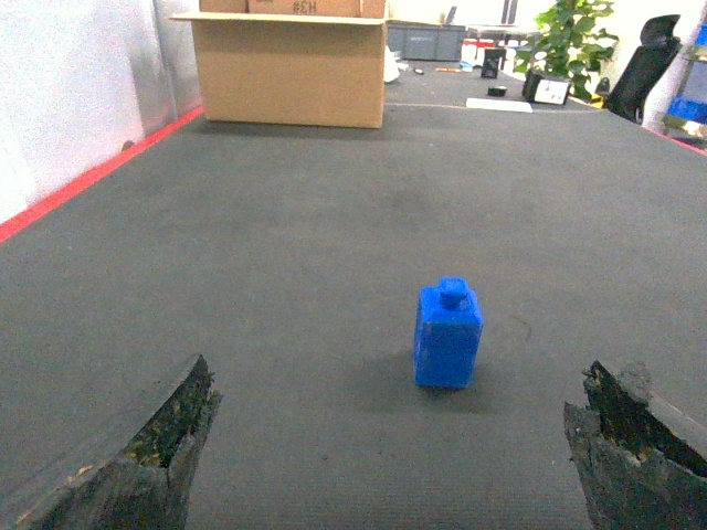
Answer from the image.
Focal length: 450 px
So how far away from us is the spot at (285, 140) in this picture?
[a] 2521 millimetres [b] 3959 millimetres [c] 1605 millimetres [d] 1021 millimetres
d
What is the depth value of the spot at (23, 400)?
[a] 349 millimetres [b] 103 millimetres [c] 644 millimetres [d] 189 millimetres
a
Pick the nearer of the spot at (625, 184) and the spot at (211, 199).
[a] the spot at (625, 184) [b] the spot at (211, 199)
b
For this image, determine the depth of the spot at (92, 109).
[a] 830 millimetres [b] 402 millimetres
a
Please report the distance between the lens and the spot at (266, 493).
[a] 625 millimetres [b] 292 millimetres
b
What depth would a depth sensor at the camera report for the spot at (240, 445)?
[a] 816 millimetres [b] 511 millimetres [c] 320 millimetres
c
